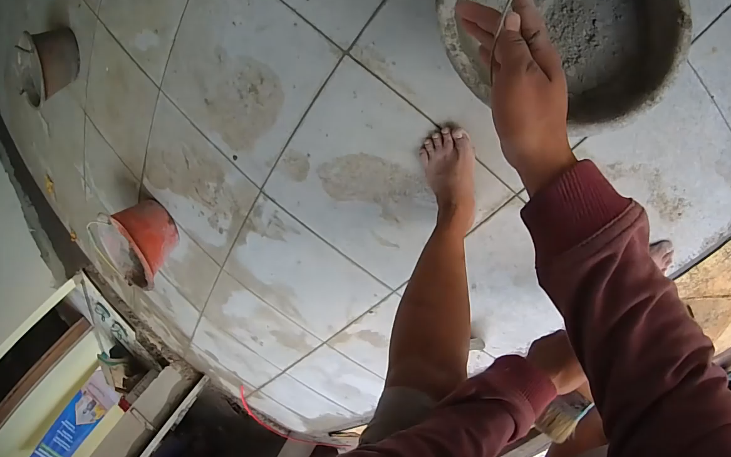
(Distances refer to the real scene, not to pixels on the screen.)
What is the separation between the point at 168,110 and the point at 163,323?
1170 mm

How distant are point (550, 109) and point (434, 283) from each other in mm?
358

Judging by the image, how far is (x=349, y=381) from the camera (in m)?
1.278

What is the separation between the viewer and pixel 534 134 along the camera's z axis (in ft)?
0.709

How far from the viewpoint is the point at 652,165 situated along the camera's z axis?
20.71 inches

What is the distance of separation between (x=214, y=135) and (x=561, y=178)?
812mm

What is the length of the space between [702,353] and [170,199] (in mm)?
1224

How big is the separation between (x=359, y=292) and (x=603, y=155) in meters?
0.652

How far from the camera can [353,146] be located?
2.357 feet

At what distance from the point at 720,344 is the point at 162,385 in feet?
7.612

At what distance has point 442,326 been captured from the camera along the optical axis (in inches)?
18.71

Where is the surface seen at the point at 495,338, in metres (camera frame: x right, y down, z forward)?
(0.327, 0.288, 0.924)

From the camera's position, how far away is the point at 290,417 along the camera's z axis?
1.801 m

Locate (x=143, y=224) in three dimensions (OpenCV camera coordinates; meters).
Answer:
(-0.665, -0.001, 1.011)

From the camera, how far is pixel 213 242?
42.22 inches

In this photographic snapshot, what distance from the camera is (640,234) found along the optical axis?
0.218 m

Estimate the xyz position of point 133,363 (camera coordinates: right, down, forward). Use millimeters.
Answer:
(-1508, 872, 2032)

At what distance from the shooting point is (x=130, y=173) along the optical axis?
1.093 m

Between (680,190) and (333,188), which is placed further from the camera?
(333,188)
